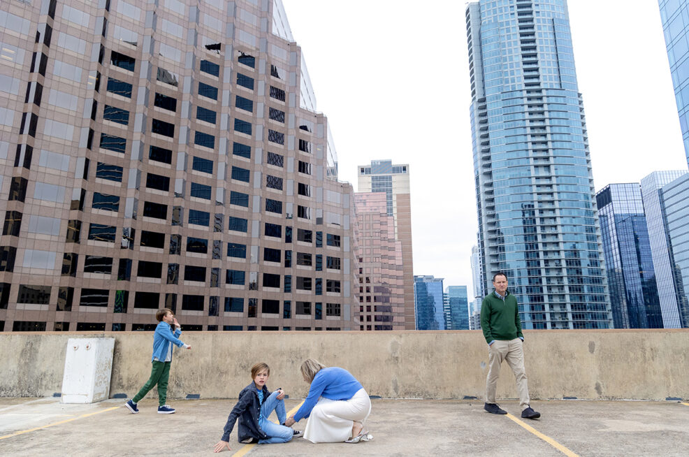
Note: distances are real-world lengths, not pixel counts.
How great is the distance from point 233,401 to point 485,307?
513 centimetres

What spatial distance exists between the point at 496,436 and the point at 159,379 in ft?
17.7

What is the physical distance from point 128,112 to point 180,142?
6.93 m

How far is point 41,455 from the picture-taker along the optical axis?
4352 mm

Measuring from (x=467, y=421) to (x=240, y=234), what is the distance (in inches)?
2192

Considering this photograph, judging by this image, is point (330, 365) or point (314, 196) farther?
point (314, 196)

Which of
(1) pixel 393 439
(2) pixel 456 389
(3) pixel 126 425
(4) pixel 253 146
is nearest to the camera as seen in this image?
(1) pixel 393 439

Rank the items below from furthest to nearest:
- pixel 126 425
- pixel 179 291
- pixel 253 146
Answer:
pixel 253 146 → pixel 179 291 → pixel 126 425

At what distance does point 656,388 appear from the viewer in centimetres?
760

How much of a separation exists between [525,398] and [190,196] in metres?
55.3

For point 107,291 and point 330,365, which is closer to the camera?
point 330,365

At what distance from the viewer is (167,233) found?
52.9 m

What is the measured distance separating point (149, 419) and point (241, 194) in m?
56.1

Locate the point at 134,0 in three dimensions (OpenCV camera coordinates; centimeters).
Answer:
(-2801, -3043, 5541)

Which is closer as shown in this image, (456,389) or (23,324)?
(456,389)

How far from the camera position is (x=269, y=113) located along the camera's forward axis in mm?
66562

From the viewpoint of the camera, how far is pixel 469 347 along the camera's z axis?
813 centimetres

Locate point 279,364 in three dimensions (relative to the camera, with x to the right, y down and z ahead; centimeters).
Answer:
(-132, 276, 842)

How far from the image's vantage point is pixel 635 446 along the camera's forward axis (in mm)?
4469

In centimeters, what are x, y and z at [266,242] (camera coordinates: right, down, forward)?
(-1150, 201, 6131)

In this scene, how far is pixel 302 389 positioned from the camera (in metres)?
8.27

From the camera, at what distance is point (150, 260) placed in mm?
51094

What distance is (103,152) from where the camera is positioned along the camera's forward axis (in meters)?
50.3
